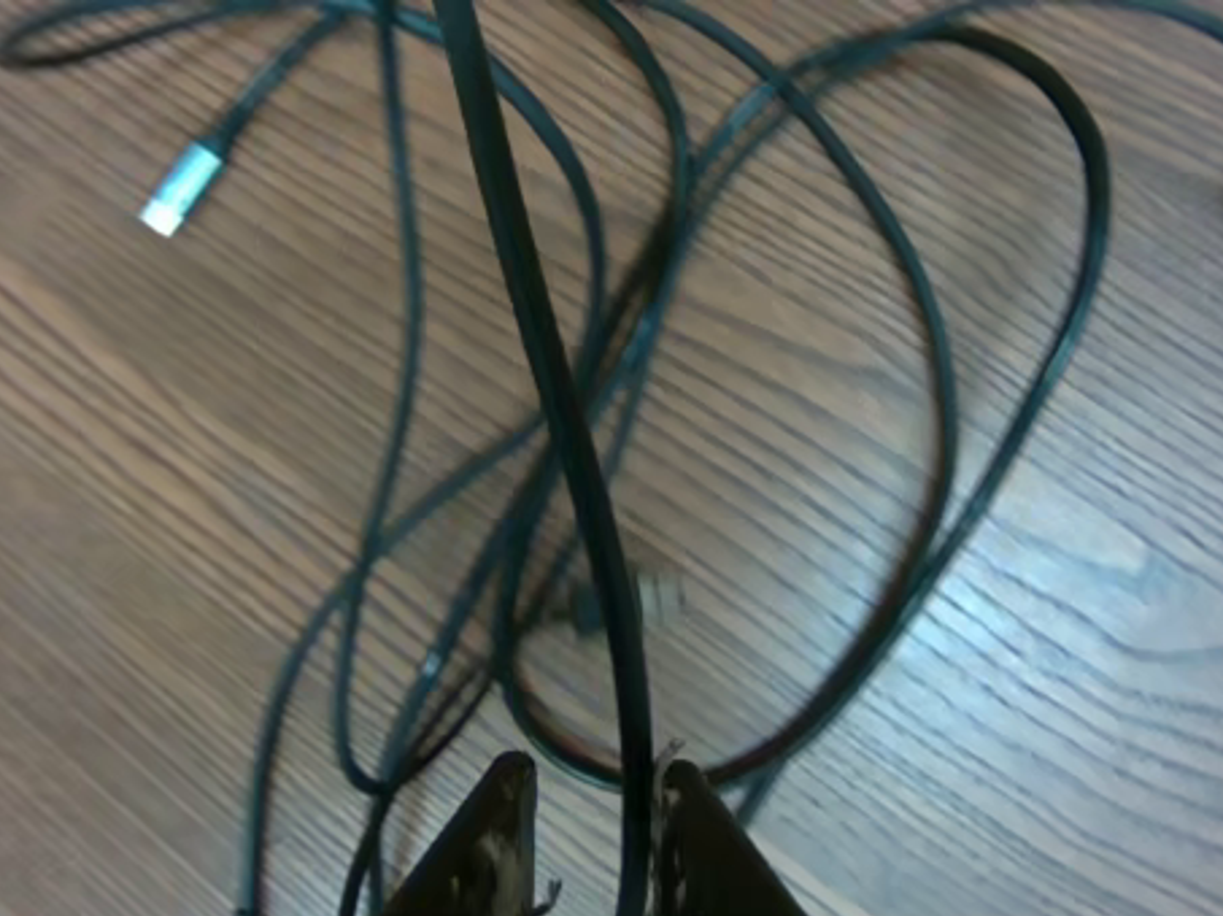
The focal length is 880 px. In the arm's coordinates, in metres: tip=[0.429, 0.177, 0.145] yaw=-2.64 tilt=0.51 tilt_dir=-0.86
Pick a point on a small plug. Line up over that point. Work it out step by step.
Small plug: pixel (187, 179)
Where the gripper would land: (659, 630)
Offset right in the picture ≈ -0.142 m
Offset up in the picture ≈ 0.130 m
Picture right, in the arm's axes = (cos(yaw), sin(yaw)) = (cos(-2.64), sin(-2.64)) = (-0.877, -0.481)
Picture up, in the arm's axes = (-sin(yaw), cos(yaw)) = (0.481, -0.877)
Move = offset right × picture right + offset up × picture up = -0.142 × (-0.877, -0.481) + 0.130 × (0.481, -0.877) = (0.187, -0.046) m
Target = tip + move = (0.429, 0.177) + (0.187, -0.046) = (0.616, 0.131) m
Length of the move = √(0.187² + (-0.046)²) = 0.193 m
Lined up before the move (within 0.02 m)? 0.193 ≥ 0.02, so no
